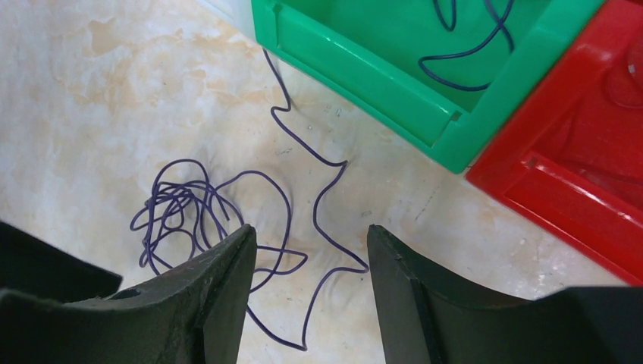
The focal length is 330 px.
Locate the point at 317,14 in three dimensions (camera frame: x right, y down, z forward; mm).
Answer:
(-2, -91, 175)

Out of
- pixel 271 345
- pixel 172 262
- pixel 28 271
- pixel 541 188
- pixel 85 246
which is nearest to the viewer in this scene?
pixel 541 188

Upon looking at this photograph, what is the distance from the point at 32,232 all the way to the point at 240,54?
0.263m

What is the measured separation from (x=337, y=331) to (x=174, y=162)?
15.8 centimetres

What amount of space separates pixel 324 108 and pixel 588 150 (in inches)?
5.04

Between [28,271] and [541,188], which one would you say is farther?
[28,271]

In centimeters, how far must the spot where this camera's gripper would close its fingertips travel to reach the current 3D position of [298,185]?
5.2

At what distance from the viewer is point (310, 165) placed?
0.634 ft

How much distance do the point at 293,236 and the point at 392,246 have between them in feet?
0.317

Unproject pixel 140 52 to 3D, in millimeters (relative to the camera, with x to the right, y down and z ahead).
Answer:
(-136, -99, 244)

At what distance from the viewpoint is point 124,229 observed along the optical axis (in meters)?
0.252

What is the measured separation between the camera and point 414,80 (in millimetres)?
129

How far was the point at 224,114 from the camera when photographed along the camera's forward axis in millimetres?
216

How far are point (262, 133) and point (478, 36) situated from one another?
0.129m

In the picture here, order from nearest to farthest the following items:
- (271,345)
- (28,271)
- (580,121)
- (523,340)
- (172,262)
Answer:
(523,340)
(580,121)
(28,271)
(271,345)
(172,262)

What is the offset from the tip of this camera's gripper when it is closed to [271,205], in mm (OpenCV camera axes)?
(-27, -8, 54)

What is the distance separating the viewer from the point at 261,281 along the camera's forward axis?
207 mm

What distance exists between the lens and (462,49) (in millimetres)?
159

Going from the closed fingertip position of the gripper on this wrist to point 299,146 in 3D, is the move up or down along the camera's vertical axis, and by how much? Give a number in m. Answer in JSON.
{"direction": "up", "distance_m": 0.043}

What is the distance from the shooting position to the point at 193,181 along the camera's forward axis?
22.6cm

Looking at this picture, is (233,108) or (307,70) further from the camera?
(233,108)

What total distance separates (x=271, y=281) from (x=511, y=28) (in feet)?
0.614

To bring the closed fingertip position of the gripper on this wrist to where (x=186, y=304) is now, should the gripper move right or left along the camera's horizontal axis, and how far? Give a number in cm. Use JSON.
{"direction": "left", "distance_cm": 2.5}

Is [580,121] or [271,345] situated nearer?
[580,121]

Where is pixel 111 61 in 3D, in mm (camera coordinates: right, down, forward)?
(-165, -97, 255)

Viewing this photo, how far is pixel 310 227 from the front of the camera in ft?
0.636

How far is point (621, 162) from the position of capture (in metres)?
0.137
